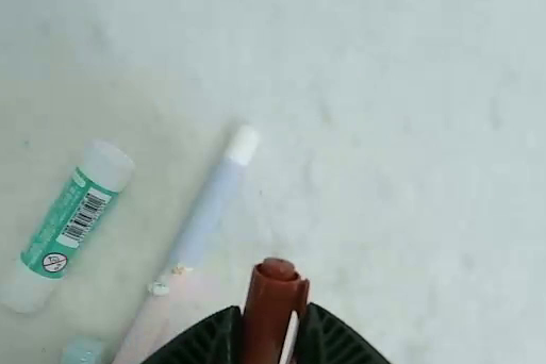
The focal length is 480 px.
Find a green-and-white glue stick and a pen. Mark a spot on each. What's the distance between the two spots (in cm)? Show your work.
Green-and-white glue stick: pixel (102, 176), depth ≈ 19.2 cm
Pen: pixel (277, 293), depth ≈ 13.1 cm
Offset in the image plane ≈ 8.1 cm
Depth offset = 19.2 - 13.1 = 6.1 cm
Distance = √(offset in the image plane² + depth offset²) = √(8.1² + 6.1²) = 10.1 cm
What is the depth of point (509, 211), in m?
0.195
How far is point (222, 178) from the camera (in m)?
0.195
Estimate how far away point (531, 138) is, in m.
0.188
